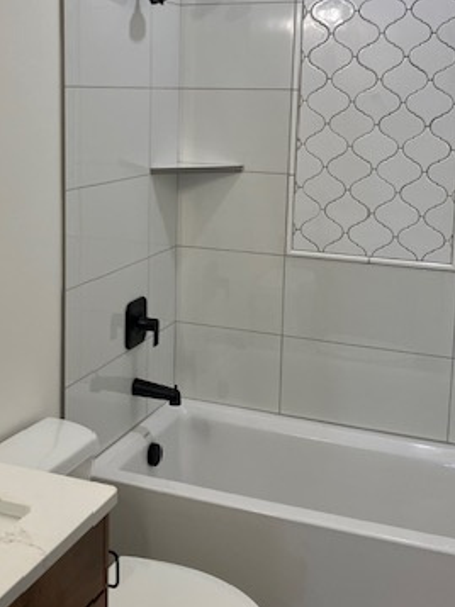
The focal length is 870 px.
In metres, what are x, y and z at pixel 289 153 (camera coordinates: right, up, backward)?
(0.21, 0.51, -2.97)

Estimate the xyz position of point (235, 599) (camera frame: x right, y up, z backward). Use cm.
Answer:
(1, -70, -214)

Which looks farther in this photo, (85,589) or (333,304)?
(333,304)

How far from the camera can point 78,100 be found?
235 cm

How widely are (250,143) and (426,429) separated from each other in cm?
114

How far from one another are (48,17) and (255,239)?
1.18 metres

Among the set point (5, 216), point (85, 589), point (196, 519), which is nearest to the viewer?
point (85, 589)

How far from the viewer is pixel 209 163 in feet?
10.0

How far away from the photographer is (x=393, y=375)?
9.89 feet

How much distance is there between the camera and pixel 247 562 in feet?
8.24

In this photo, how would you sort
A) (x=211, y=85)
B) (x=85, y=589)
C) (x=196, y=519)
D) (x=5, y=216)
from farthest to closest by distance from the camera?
(x=211, y=85)
(x=196, y=519)
(x=5, y=216)
(x=85, y=589)

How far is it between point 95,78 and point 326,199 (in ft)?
3.06

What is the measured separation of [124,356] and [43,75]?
1.01 metres

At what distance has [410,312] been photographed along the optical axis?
2.95 meters

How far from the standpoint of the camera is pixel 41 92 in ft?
7.12

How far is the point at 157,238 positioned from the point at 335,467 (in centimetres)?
98

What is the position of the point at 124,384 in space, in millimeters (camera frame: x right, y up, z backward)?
(-334, -260, -2839)

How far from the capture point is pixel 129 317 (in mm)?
2805

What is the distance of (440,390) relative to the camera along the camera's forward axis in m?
2.98

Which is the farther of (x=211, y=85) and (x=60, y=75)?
(x=211, y=85)

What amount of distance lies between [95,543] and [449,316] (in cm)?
169

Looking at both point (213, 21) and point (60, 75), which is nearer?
point (60, 75)

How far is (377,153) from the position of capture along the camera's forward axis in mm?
2876
